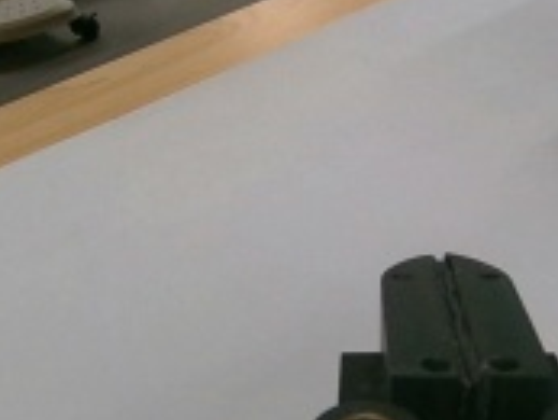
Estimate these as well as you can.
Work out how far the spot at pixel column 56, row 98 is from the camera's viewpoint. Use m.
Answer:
approx. 0.395 meters
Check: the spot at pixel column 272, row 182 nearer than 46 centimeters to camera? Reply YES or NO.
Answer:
YES
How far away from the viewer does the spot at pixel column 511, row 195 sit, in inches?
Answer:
approx. 9.5 inches
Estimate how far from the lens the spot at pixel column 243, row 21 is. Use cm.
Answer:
approx. 42.4 centimeters
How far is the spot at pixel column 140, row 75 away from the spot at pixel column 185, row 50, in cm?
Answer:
approx. 3.0 centimeters
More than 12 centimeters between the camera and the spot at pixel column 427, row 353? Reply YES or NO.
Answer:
NO
